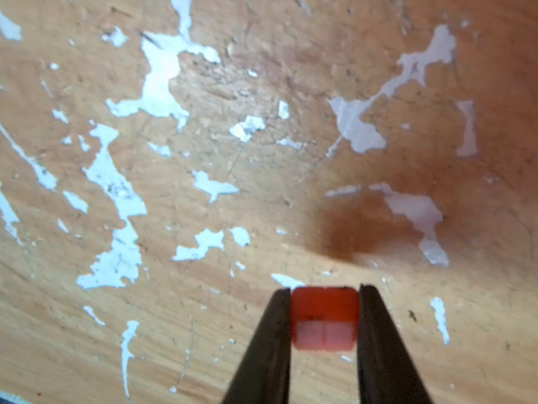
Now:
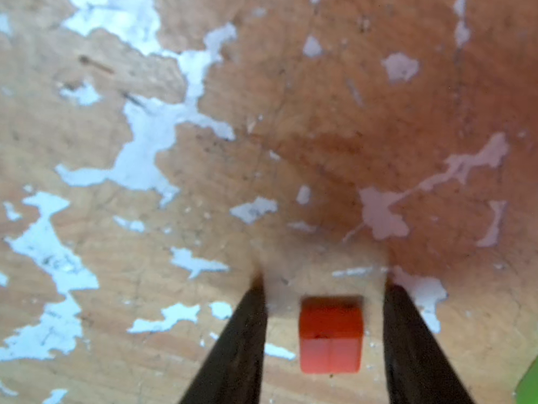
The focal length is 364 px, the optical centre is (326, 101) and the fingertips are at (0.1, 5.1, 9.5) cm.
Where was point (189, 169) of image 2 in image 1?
[193, 94]
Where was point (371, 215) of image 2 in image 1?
[346, 126]
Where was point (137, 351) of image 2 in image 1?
[183, 281]
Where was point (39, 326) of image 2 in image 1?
[111, 252]
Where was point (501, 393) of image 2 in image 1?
out of view
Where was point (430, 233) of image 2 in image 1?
[406, 143]
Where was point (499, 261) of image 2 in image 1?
[488, 174]
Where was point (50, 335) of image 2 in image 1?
[119, 262]
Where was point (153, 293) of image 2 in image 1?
[186, 218]
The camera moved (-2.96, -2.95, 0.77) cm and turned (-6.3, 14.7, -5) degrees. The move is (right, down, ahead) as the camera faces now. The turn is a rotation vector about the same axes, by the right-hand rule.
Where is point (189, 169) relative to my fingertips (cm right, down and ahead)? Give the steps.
In image 1: (193, 94)
Lens distortion: small
With the camera's turn undone = (193, 94) rotated by (6.3, -14.7, 5) degrees = (74, 32)
Shift in y = 32 - 169 = -137 px
Pixels from centre = 32 - 101 = -69 px
Depth = (focal length * move down - pixels from centre * move ahead) / shift = (364 * (-2.95) - (-69) * 0.77) / (-137) = (-1073.8 - (-53.13)) / (-137) = -1020.67 / (-137) = 7.5 cm
Right of the camera = (x - centre x) * depth / focal length = (189 - 326) * 7.5 / 364 = -2.8 cm
Down from the camera = (y - centre y) * depth / focal length = (169 - 101) * 7.5 / 364 = 1.4 cm
Offset = (right, down, depth) - fingertips = (-2.8, 1.4, 7.5) - (0.1, 5.1, 9.5) = (-2.9, -3.7, -2.0) cm
Would closing now pinch that exact spot? no
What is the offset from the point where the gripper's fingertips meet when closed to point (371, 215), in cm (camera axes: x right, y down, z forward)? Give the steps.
In image 1: (346, 126)
Lens distortion: small
With the camera's turn undone = (346, 126) rotated by (6.3, -14.7, 5) degrees = (251, 83)
Shift in y = 83 - 215 = -132 px
Pixels from centre = 83 - 101 = -18 px
Depth = (focal length * move down - pixels from centre * move ahead) / shift = (364 * (-2.95) - (-18) * 0.77) / (-132) = (-1073.8 - (-13.86)) / (-132) = -1059.94 / (-132) = 8.0 cm
Right of the camera ~ 1.0 cm
Down from the camera ~ 2.3 cm
Offset = (right, down, depth) - fingertips = (1.0, 2.3, 8.0) - (0.1, 5.1, 9.5) = (0.9, -2.8, -1.5) cm
Would closing now pinch that exact spot? no
